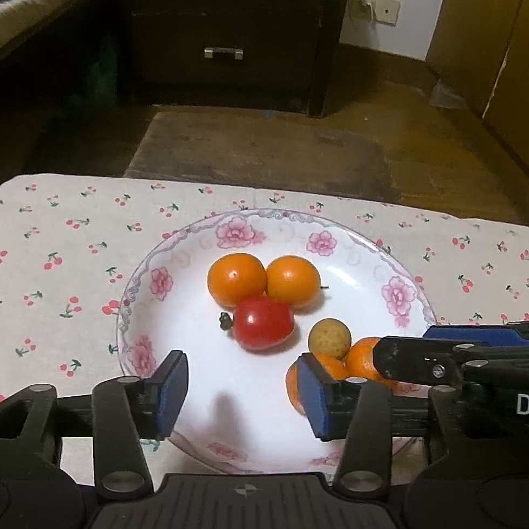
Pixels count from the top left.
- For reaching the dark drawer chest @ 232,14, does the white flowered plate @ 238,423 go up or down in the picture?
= up
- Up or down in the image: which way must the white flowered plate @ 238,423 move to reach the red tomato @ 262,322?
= up
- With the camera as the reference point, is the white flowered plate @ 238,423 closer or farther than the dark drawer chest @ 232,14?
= closer
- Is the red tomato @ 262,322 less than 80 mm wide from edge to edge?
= Yes.
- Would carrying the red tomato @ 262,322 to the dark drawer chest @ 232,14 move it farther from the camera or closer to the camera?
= farther
